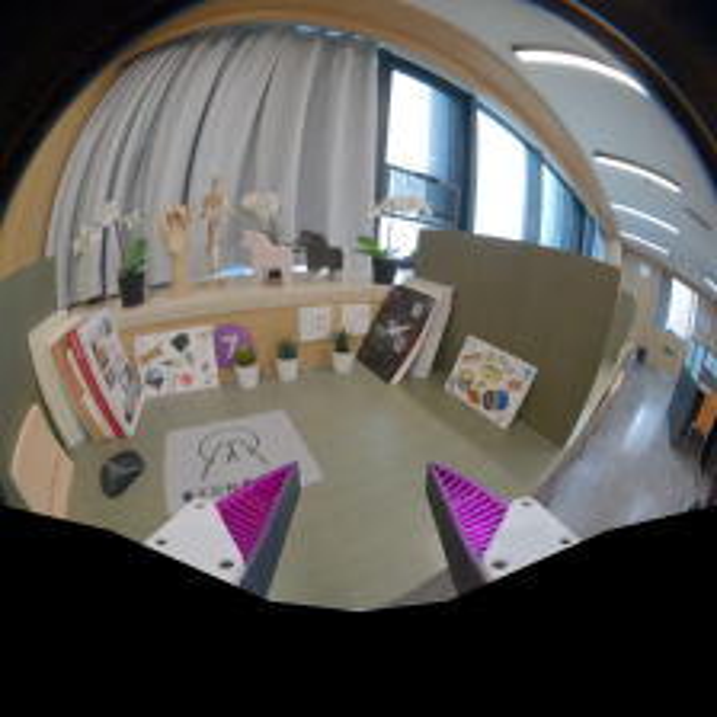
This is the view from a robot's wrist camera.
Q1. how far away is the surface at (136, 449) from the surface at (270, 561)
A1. About 0.492 m.

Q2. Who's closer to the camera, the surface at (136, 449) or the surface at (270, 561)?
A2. That would be the surface at (270, 561).

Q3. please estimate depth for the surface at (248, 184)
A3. 0.816 m, roughly.

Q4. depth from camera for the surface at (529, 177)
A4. About 1.670 m.

